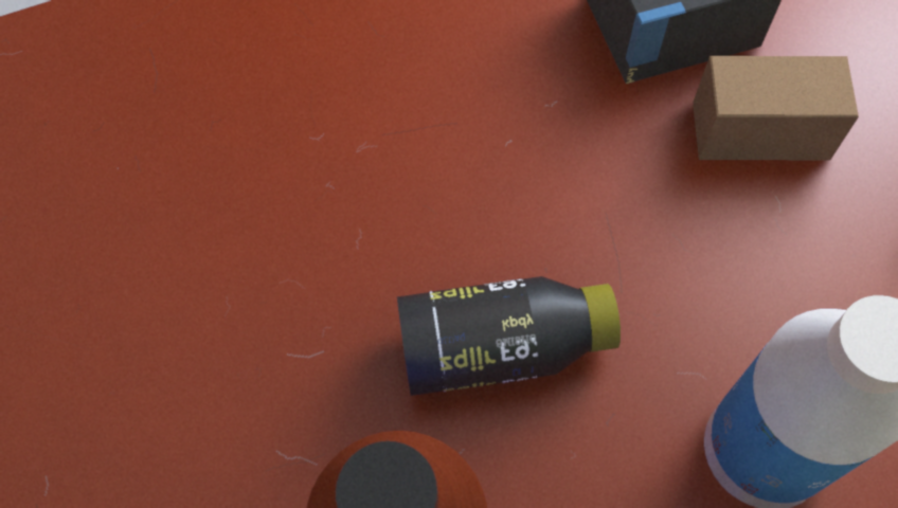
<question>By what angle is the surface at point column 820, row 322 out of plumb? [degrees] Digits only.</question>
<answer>28</answer>
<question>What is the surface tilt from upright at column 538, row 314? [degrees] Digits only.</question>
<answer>83</answer>
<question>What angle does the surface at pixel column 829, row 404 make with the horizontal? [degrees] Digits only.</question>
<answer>62</answer>
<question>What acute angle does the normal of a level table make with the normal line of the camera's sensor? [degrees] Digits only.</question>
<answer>25</answer>
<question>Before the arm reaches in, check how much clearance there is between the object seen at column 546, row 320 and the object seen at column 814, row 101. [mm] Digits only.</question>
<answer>99</answer>
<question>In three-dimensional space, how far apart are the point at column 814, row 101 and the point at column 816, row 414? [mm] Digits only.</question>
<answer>195</answer>
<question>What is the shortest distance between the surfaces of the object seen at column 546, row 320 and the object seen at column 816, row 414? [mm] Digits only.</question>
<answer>51</answer>
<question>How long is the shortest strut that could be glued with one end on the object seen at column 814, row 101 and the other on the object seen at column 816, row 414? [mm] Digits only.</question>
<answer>123</answer>
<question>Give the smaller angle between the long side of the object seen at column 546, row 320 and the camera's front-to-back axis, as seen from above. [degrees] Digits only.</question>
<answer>83</answer>
